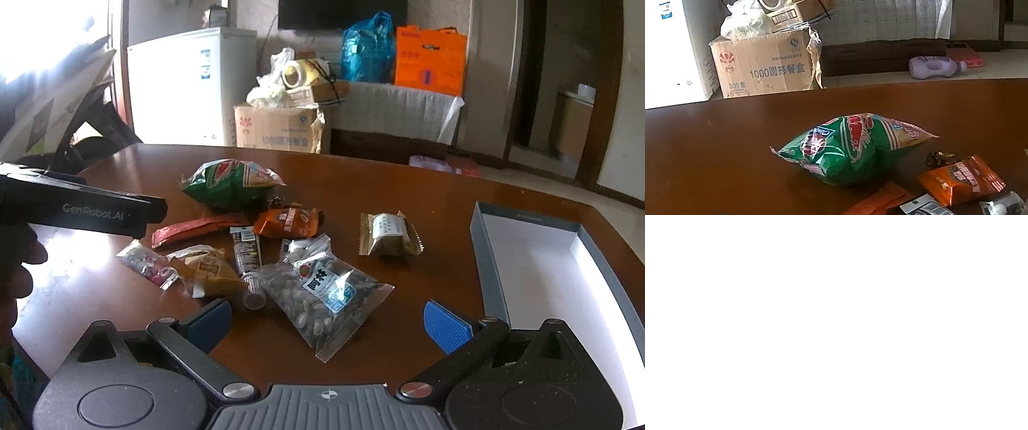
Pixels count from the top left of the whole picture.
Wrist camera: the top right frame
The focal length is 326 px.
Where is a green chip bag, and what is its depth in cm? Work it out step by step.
Location: (852, 148)
Edges: (841, 116), (871, 178)
Span in the image = sqrt((871 - 841)^2 + (178 - 116)^2) = 69 px
Physical span ≈ 6.8 cm
Distance from the camera = focal length * physical span / span in the image = 326 * 6.8 / 69 = 32.1 cm
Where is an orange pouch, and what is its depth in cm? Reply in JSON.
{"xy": [962, 179], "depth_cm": 28.8}
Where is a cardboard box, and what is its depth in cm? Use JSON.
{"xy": [765, 63], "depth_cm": 162.4}
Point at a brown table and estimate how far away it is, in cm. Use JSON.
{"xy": [678, 155], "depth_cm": 42.9}
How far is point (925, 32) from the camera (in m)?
1.901
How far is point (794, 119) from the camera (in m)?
0.487
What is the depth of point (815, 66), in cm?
154.8
